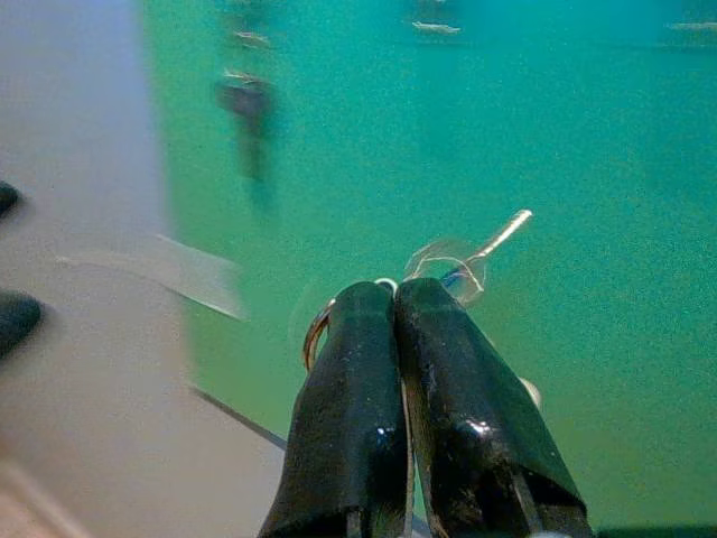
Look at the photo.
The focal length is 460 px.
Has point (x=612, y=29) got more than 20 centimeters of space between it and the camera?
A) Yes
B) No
B)
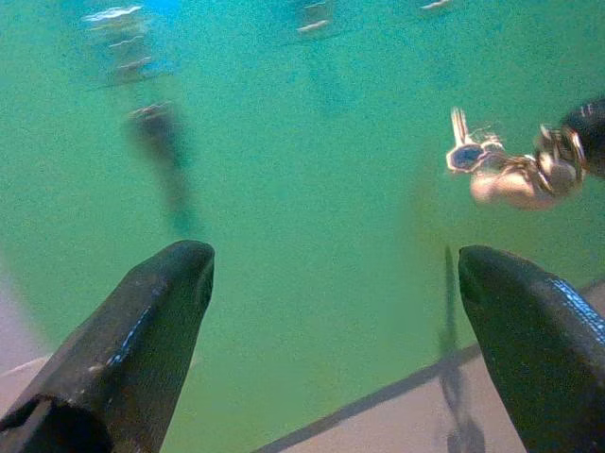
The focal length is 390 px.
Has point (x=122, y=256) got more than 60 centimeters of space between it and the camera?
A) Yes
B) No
B)
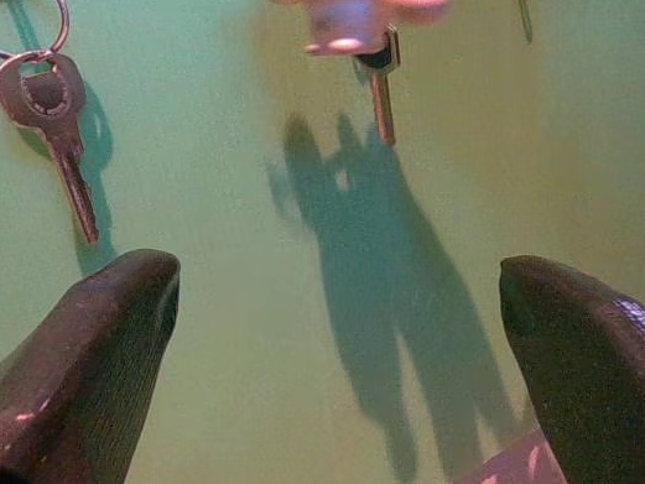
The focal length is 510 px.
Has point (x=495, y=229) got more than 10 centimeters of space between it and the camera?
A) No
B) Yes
B)
